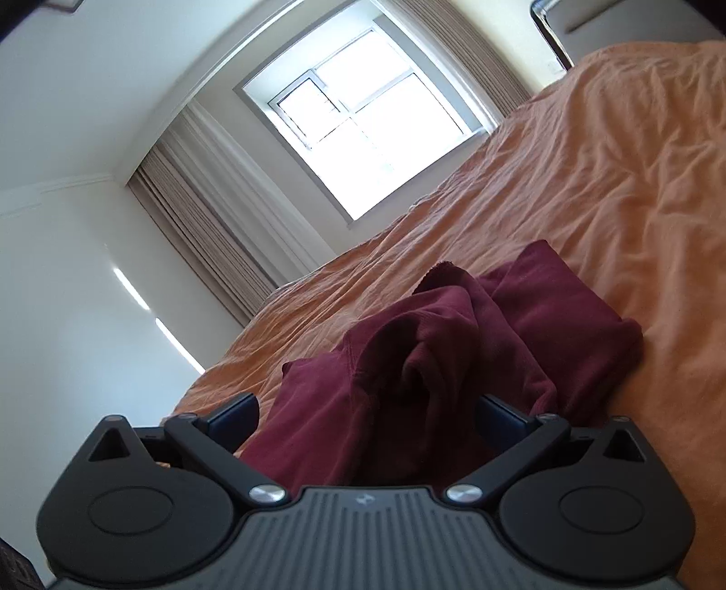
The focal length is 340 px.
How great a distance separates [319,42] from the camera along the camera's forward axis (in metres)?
2.369

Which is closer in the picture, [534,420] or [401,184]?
[534,420]

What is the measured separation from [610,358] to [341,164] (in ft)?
11.339

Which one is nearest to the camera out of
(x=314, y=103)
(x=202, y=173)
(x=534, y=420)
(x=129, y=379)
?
(x=534, y=420)

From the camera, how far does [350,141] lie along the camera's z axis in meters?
3.094

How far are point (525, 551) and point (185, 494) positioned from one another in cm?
6.1

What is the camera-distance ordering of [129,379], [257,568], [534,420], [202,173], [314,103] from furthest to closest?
[314,103] → [202,173] → [129,379] → [534,420] → [257,568]

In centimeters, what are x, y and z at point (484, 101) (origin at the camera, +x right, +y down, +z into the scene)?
(90.9, -165.8, 210.8)

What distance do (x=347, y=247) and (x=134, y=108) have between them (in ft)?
7.538

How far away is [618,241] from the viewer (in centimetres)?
18.2

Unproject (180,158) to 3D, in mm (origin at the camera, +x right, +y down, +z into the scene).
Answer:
(-1699, -1441, 2491)

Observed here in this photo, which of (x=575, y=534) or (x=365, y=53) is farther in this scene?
(x=365, y=53)

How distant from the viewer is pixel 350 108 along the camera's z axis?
2.974 meters

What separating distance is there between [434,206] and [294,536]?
71.9 centimetres

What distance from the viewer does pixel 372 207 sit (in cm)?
268.3

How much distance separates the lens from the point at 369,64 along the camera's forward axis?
9.027 feet

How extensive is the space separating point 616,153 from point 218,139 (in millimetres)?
2970

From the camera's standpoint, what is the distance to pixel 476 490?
0.191 feet

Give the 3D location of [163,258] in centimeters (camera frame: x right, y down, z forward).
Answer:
(-179.8, -50.8, 255.6)

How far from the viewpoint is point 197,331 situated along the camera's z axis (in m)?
2.501

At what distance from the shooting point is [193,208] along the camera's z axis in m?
2.652

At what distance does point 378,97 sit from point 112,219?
9.065ft
